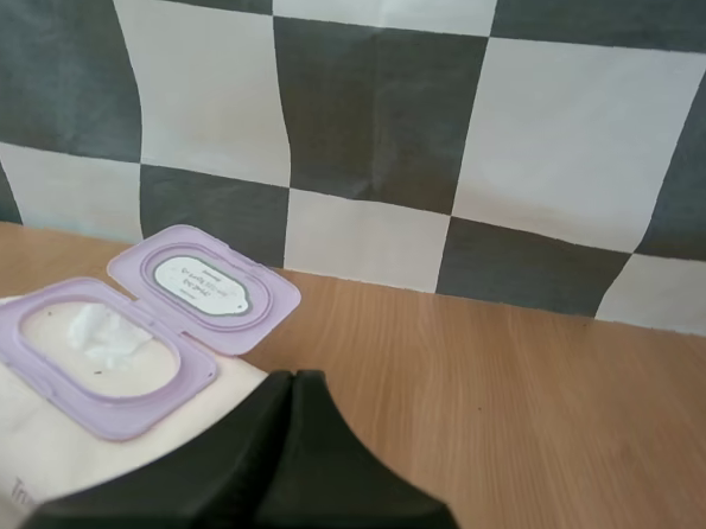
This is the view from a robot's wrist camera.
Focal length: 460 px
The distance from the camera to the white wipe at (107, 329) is 242 millimetres.
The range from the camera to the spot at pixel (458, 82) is 342 millimetres.
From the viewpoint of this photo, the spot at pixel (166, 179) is 458 millimetres away.
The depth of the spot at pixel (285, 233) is 461 millimetres.
